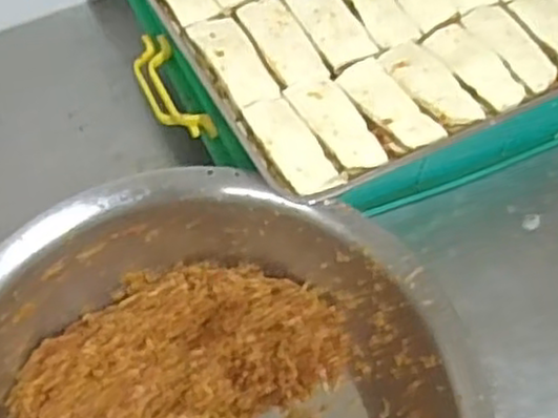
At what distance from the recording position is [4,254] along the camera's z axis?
67.7 cm

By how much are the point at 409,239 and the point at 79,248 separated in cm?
37.3

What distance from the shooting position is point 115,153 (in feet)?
3.009

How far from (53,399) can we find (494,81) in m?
0.518

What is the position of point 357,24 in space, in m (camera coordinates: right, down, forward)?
(0.080, -0.188, 0.808)

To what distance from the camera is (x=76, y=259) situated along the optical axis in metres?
0.730

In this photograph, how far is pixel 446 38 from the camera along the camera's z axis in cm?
81.0

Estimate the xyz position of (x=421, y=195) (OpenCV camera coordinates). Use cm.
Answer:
(16.1, -1.5, 88.6)

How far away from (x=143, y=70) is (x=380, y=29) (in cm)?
24.9

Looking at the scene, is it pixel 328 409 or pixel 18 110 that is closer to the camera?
pixel 328 409

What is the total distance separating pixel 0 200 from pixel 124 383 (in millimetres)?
302

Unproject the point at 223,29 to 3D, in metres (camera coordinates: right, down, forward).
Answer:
(-0.057, -0.181, 0.798)

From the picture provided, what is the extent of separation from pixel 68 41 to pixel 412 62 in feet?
1.299

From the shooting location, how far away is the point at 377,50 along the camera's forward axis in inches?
31.58

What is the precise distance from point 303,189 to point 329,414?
0.233 meters

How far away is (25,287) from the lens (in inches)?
27.65

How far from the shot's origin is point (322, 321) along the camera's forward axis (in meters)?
0.775

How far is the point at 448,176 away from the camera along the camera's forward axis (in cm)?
89.2

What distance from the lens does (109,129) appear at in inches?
36.09

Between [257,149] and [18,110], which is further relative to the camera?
[18,110]
